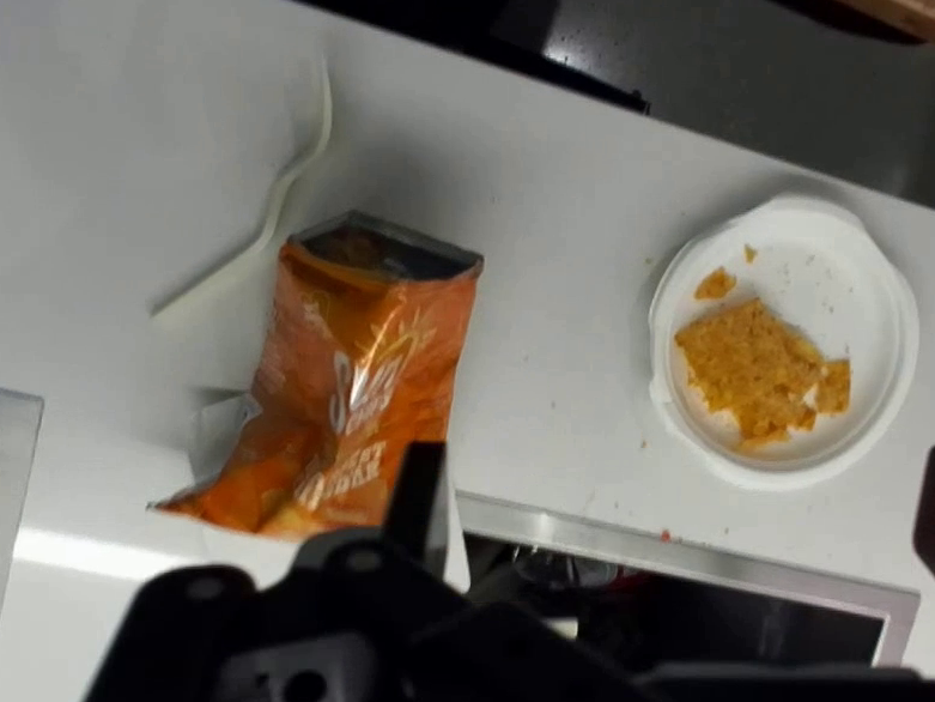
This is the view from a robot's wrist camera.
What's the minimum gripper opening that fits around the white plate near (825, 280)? It measures about 15 cm.
